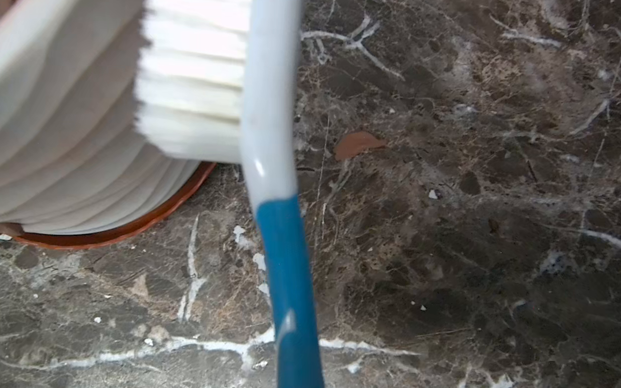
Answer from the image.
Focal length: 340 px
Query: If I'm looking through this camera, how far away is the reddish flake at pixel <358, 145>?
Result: 10.4in
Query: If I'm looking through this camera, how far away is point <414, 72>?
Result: 10.9in
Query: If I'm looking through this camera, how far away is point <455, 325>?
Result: 9.6in
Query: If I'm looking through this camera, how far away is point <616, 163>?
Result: 10.8in
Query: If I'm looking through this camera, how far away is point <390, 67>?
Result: 10.9in
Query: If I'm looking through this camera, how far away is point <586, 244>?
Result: 10.3in
